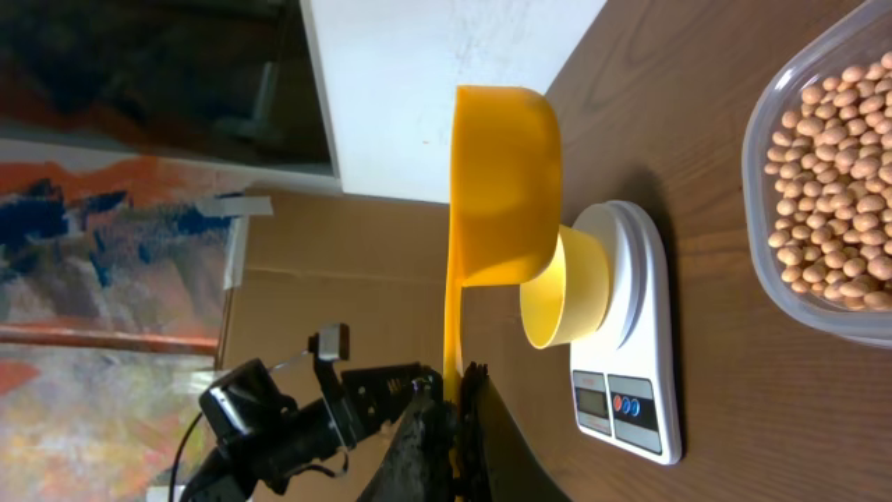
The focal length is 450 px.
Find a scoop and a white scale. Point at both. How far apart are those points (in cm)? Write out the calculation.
Scoop: pixel (506, 134), depth ≈ 9.6 cm
White scale: pixel (620, 357), depth ≈ 38.5 cm
Gap across the image ≈ 18.2 cm
Depth gap = 38.5 - 9.6 = 28.9 cm
Straight-line distance = sqrt(gap across the image^2 + depth gap^2) = sqrt(18.2^2 + 28.9^2) = 34.2 cm
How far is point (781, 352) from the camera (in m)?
0.26
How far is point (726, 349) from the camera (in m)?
0.30
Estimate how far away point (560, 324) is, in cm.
36.9
